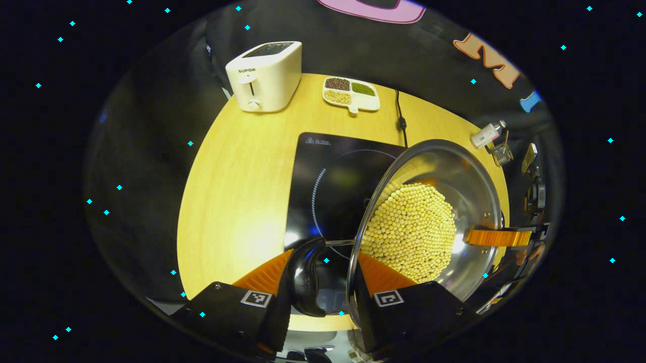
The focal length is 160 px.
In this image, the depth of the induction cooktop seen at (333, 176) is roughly 25.1 cm.
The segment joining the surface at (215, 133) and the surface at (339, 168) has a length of 29.2 cm.
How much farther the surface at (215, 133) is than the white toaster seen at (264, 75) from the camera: 7.5 cm.
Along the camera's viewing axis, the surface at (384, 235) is 18.7 cm out.
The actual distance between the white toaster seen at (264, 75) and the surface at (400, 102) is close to 40.6 cm.
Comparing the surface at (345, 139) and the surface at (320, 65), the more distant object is the surface at (320, 65).
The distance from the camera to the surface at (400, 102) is 40.6 cm.
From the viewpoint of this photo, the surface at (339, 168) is 25.7 cm away.
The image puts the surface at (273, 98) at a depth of 27.6 cm.
